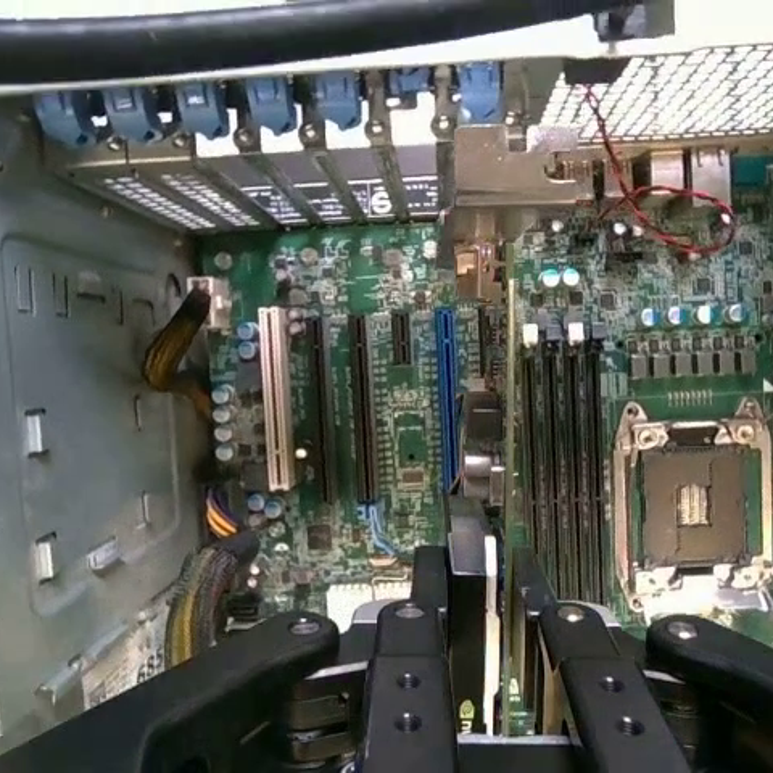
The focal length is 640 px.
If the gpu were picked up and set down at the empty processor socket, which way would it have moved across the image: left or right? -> right
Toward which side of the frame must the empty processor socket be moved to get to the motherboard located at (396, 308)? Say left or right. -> left
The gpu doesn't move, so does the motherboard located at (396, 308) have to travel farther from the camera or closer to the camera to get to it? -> closer
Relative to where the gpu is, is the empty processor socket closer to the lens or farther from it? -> farther
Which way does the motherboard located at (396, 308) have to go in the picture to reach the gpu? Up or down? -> down
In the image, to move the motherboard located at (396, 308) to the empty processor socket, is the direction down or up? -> down
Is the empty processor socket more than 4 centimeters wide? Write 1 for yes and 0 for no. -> 1
